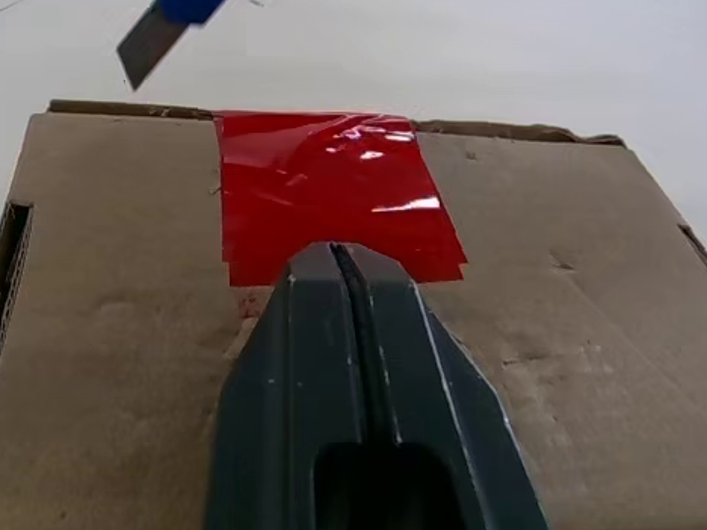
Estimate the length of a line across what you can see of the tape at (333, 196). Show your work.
Real span: about 4.6 cm
Endpoints: (221, 199), (438, 194)
Apparent span = sqrt((438 - 221)^2 + (199 - 194)^2) = 217 px
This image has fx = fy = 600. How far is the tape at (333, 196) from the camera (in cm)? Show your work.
Distance from the camera = focal length * real span / apparent span = 600 * 4.6 / 217 = 12.7 cm
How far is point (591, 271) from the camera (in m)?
0.117
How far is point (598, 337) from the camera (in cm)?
10.6
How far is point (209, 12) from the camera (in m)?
0.100
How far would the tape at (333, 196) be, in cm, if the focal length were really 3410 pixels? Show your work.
Distance from the camera = focal length * real span / apparent span = 3410 * 4.6 / 217 = 72.3 cm
